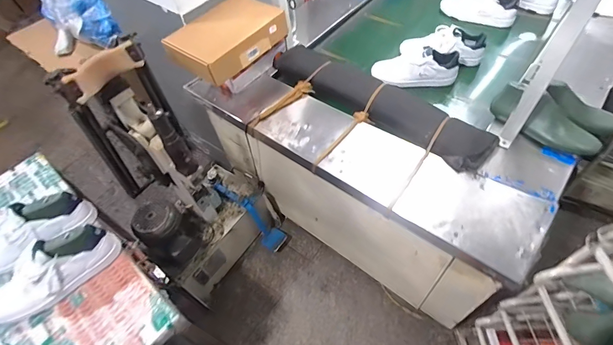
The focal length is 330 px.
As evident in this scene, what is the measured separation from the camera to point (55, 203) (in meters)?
0.864

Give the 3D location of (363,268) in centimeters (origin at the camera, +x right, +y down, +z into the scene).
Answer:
(24.9, 41.8, 144.0)

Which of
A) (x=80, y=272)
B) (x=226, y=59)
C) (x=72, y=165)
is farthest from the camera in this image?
(x=72, y=165)

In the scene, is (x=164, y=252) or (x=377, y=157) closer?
(x=377, y=157)

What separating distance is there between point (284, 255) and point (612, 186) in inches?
56.61

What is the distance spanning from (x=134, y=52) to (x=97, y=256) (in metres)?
0.535

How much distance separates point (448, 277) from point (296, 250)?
69.7cm

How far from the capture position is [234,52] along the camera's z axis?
1.099 metres

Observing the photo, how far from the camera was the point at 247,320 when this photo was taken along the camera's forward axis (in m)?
1.447

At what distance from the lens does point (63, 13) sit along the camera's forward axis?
1.753m

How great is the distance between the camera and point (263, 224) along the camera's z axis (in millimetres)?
1655

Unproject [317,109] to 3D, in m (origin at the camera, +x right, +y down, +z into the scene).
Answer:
(0.042, -0.233, 1.217)

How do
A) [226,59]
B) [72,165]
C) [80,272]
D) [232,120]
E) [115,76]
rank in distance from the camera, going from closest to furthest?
[80,272]
[115,76]
[226,59]
[232,120]
[72,165]

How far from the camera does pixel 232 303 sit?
1.474 metres

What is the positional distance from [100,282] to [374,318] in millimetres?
1037

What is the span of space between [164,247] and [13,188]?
495 mm

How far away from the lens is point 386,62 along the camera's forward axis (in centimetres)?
127.4

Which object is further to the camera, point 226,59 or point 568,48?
point 226,59

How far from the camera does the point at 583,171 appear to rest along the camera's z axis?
1.406 metres

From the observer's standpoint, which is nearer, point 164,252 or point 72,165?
point 164,252

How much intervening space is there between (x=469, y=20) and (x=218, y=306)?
65.41 inches

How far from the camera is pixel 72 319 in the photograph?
2.540ft

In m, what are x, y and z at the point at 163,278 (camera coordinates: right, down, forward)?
(-0.638, 0.475, 1.476)
